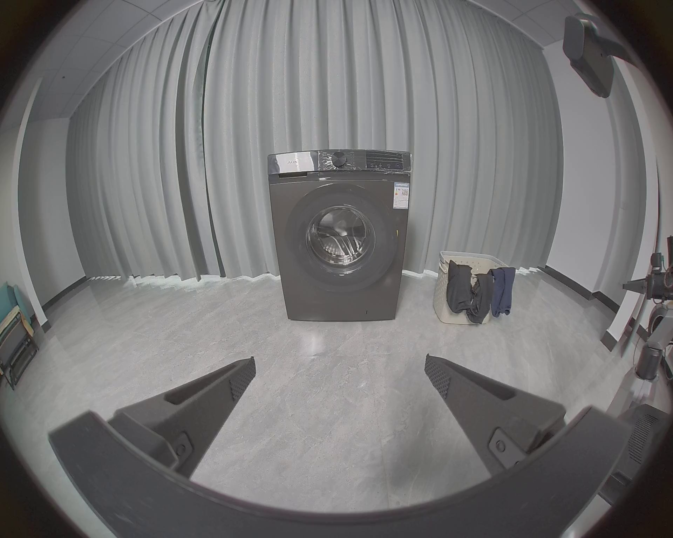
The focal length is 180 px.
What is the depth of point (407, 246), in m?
1.431
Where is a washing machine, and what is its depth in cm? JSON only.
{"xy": [340, 204], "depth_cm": 69.4}
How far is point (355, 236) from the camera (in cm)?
79.6
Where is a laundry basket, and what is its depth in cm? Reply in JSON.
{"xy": [480, 262], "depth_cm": 94.1}
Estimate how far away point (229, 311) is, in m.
1.052
